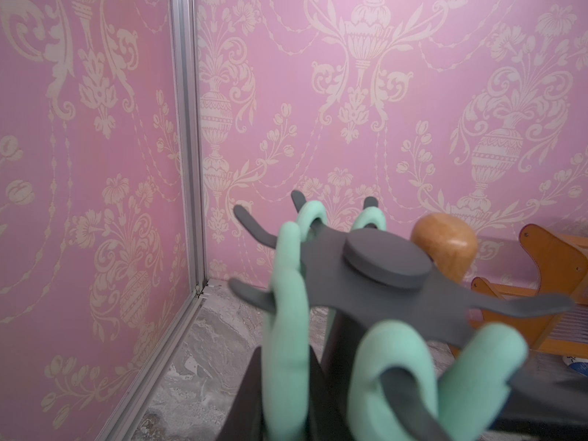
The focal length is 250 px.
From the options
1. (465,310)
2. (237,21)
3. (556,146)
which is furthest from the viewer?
(556,146)

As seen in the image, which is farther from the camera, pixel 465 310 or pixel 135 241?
pixel 135 241

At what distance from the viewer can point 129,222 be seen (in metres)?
0.38

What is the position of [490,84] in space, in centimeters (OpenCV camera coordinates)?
(33.7, -22.0, 43.7)

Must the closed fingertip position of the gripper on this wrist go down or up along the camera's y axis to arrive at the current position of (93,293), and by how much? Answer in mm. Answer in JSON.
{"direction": "down", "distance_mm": 46}

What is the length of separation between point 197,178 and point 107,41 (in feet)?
0.90

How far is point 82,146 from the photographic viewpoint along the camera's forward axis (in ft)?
0.93

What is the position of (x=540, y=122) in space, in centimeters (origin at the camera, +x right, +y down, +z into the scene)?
(43.6, -16.2, 45.3)

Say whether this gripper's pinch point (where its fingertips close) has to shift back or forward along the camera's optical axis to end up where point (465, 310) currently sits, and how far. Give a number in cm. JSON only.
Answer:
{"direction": "back", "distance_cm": 2.1}

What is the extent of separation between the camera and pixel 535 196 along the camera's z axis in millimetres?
507

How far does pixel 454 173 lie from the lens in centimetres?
50.5

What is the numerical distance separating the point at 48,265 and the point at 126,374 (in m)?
0.27

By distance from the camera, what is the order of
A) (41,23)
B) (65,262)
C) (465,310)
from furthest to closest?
(65,262)
(41,23)
(465,310)

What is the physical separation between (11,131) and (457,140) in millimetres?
629

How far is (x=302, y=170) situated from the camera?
0.54 metres

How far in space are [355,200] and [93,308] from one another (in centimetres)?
49.3

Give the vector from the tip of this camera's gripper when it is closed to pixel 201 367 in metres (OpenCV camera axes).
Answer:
(-0.168, 0.206, 0.360)

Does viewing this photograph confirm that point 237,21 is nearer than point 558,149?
Yes

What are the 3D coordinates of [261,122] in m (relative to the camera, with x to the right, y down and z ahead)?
(-0.068, -0.189, 0.502)

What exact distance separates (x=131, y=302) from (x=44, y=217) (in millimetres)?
215

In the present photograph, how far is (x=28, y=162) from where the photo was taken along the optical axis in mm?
230

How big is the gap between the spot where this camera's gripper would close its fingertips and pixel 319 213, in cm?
5.8

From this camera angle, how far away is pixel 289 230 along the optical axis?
0.297 feet

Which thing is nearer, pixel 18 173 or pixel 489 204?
pixel 18 173

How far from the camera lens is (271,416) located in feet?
0.22

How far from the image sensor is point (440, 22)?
410 millimetres
